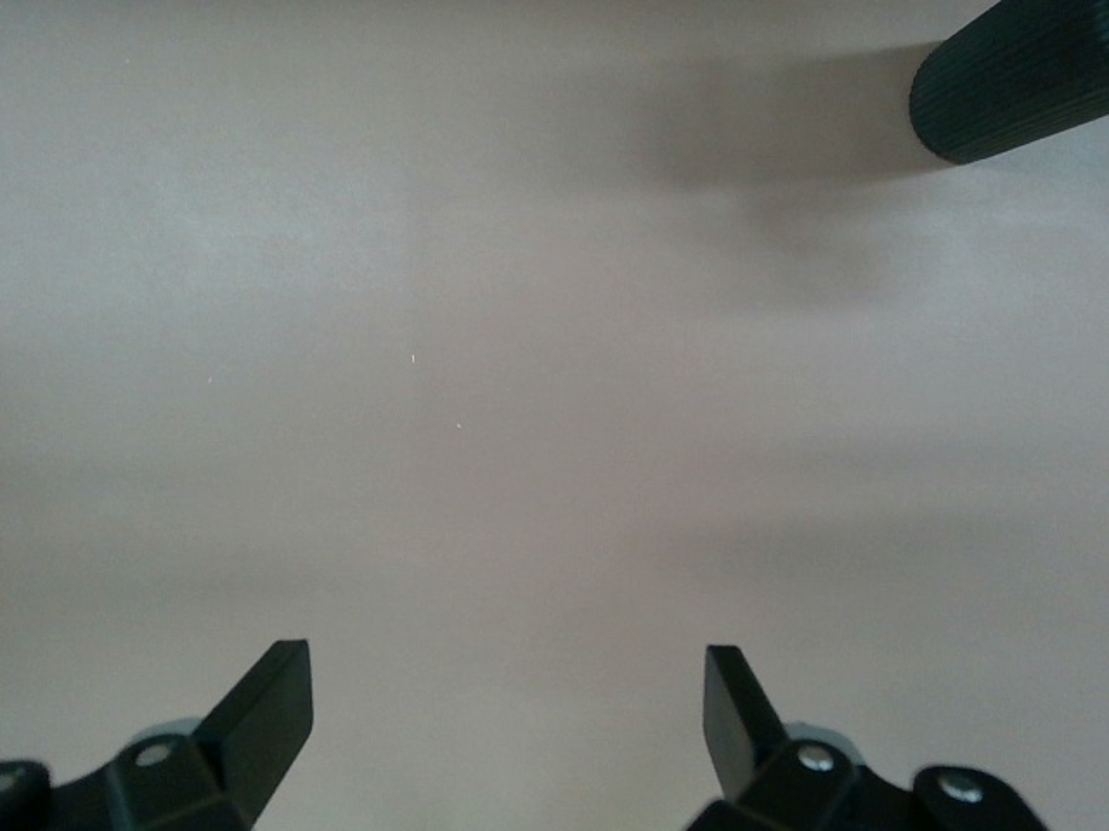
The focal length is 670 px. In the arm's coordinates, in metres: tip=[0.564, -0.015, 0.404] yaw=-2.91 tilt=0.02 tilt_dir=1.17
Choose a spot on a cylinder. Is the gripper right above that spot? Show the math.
Cylinder: at (1023, 78)
Spot straight below the gripper: (546, 426)
Offset right in the picture ≈ 0.282 m
Offset up in the picture ≈ 0.222 m
Picture right, in the arm's axes = (cos(yaw), sin(yaw)) = (cos(-2.91), sin(-2.91)) = (-0.973, -0.230)
Picture up, in the arm's axes = (-sin(yaw), cos(yaw)) = (0.230, -0.973)
Move = offset right · picture right + offset up · picture up = 0.282 · (-0.973, -0.230) + 0.222 · (0.230, -0.973) = (-0.223, -0.281) m
New position = tip + move = (0.564, -0.015) + (-0.223, -0.281) = (0.341, -0.296) m
Length of the move = √((-0.223)² + (-0.281)²) = 0.359 m
Lined up (within 0.02 m)? 0.359 ≥ 0.02, so no
